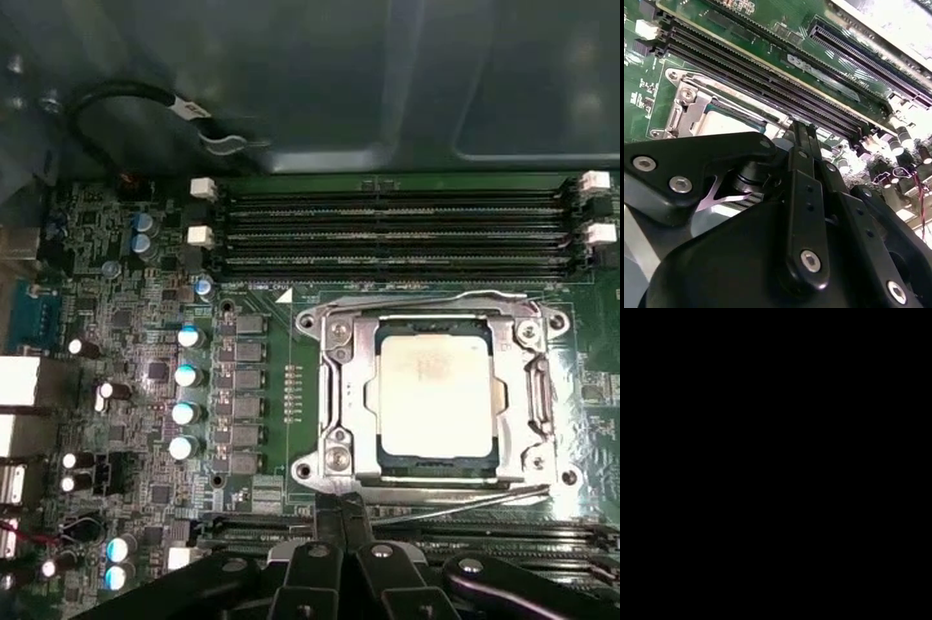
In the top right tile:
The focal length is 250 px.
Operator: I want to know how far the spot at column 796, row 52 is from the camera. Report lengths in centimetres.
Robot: 14cm
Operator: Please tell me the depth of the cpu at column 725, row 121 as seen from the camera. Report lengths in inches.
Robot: 7in
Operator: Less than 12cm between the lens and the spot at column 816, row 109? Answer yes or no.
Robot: no
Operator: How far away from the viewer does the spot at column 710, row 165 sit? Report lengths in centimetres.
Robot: 9cm
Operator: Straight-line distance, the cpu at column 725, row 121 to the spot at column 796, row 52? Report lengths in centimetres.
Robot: 7cm
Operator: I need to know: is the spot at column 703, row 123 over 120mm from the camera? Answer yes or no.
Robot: yes
